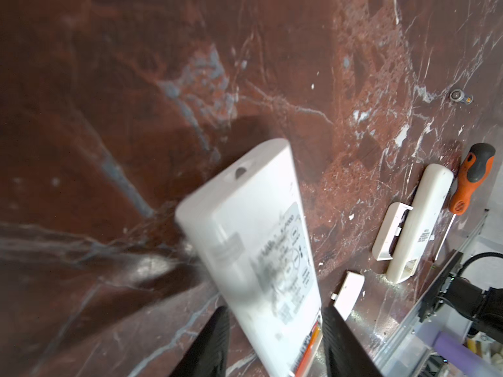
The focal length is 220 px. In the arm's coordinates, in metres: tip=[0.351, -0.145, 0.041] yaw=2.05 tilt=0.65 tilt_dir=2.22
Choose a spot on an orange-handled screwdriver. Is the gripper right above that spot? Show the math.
Orange-handled screwdriver: pixel (474, 171)
Spot straight below the gripper: (264, 306)
Gap right in the image ≈ 0.354 m
Gap up in the image ≈ 0.000 m
Image right, in the arm's axes = (cos(yaw), sin(yaw)) = (cos(2.05), sin(2.05)) = (-0.461, 0.887)
Image up, in the arm's axes = (-sin(yaw), cos(yaw)) = (-0.887, -0.461)
Move = gap right × image right + gap up × image up = 0.354 × (-0.461, 0.887) + 0.000 × (-0.887, -0.461) = (-0.163, 0.314) m
Target = tip + move = (0.351, -0.145) + (-0.163, 0.314) = (0.188, 0.169) m
Length of the move = √((-0.163)² + 0.314²) = 0.354 m
Lined up (within 0.02 m)? 0.354 ≥ 0.02, so no
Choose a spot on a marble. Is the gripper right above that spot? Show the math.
Marble: pixel (121, 98)
Spot straight below the gripper: (264, 306)
Gap right in the image ≈ -0.036 m
Gap up in the image ≈ 0.083 m
Image right, in the arm's axes = (cos(yaw), sin(yaw)) = (cos(2.05), sin(2.05)) = (-0.461, 0.887)
Image up, in the arm's axes = (-sin(yaw), cos(yaw)) = (-0.887, -0.461)
Move = gap right × image right + gap up × image up = -0.036 × (-0.461, 0.887) + 0.083 × (-0.887, -0.461) = (-0.057, -0.070) m
Target = tip + move = (0.351, -0.145) + (-0.057, -0.070) = (0.294, -0.215) m
Length of the move = √((-0.057)² + (-0.070)²) = 0.090 m
Lined up (within 0.02 m)? 0.090 ≥ 0.02, so no
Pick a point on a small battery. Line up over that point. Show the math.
Small battery: pixel (459, 96)
Spot straight below the gripper: (264, 306)
Gap right in the image ≈ 0.241 m
Gap up in the image ≈ 0.088 m
Image right, in the arm's axes = (cos(yaw), sin(yaw)) = (cos(2.05), sin(2.05)) = (-0.461, 0.887)
Image up, in the arm's axes = (-sin(yaw), cos(yaw)) = (-0.887, -0.461)
Move = gap right × image right + gap up × image up = 0.241 × (-0.461, 0.887) + 0.088 × (-0.887, -0.461) = (-0.189, 0.173) m
Target = tip + move = (0.351, -0.145) + (-0.189, 0.173) = (0.162, 0.028) m
Length of the move = √((-0.189)² + 0.173²) = 0.256 m
Lined up to begin with (within 0.02 m)? 0.256 ≥ 0.02, so no
